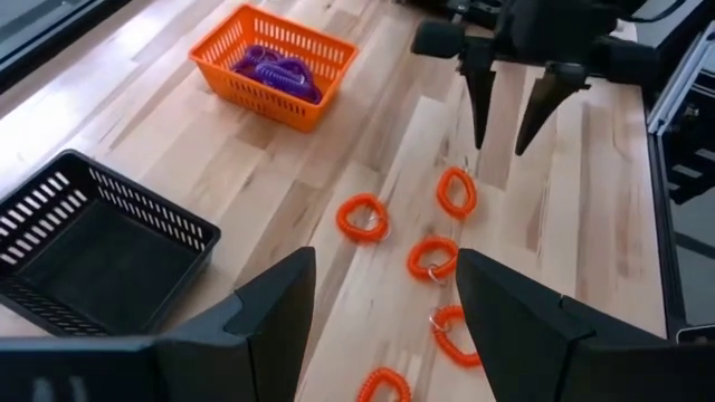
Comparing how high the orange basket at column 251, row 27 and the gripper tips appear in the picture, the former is higher.
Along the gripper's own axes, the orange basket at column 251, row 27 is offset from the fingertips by 14.5 cm left, 11.0 cm up and 39.2 cm forward.
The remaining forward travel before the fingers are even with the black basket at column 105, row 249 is 18.4 cm.
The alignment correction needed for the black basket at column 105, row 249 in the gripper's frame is 23.3 cm left and 8.8 cm down.
